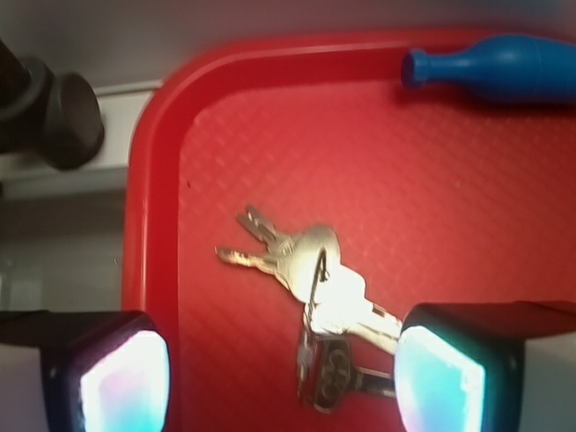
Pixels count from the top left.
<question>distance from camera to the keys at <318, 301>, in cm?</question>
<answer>Its depth is about 12.4 centimeters.</answer>
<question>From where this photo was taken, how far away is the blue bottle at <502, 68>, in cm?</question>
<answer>13.8 centimeters from the camera.</answer>
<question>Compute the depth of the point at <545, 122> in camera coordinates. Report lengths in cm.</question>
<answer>Its depth is about 15.2 centimeters.</answer>
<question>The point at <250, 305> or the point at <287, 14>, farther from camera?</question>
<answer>Probably the point at <287, 14>.</answer>
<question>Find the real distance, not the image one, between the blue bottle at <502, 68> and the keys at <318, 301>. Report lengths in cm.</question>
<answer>I get 13.6 centimeters.</answer>
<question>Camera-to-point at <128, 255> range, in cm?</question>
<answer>Around 11.8 centimeters.</answer>
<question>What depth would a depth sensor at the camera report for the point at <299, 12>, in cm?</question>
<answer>Close to 15.4 centimeters.</answer>
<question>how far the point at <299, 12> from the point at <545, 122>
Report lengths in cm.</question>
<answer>14.0 centimeters or so.</answer>
